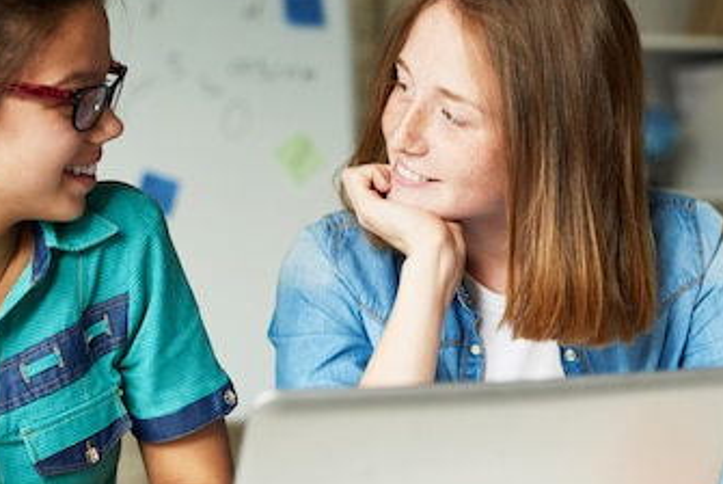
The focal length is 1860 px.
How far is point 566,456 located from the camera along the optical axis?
1.25 m

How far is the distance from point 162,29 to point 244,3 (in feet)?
0.72

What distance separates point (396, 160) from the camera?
181cm

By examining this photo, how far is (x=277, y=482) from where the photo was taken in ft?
3.87

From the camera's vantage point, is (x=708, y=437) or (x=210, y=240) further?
(x=210, y=240)

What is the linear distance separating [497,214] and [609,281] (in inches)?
5.5

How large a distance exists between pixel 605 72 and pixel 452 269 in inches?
9.5

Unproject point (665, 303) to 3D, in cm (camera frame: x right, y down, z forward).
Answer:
(30, 6, 183)

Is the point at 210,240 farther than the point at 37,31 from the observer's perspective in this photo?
Yes

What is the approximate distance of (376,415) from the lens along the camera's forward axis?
3.87ft

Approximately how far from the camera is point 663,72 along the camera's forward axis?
5540 mm

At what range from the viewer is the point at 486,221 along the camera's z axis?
1855mm

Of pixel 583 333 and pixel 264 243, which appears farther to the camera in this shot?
pixel 264 243

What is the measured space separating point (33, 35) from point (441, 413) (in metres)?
0.71

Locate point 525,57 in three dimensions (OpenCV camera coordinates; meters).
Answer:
(0.15, -0.17, 1.74)

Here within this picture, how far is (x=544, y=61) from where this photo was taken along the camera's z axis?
5.74ft

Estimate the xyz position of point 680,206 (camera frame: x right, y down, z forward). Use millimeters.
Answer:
(327, -36, 1900)

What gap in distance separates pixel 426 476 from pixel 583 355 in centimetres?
63

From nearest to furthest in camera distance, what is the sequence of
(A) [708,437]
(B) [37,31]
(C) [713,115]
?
(A) [708,437] < (B) [37,31] < (C) [713,115]

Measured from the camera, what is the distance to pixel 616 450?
4.17 feet

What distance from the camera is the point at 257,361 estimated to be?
4423 millimetres

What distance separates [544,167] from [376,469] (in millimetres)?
613

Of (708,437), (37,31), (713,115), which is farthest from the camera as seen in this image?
(713,115)
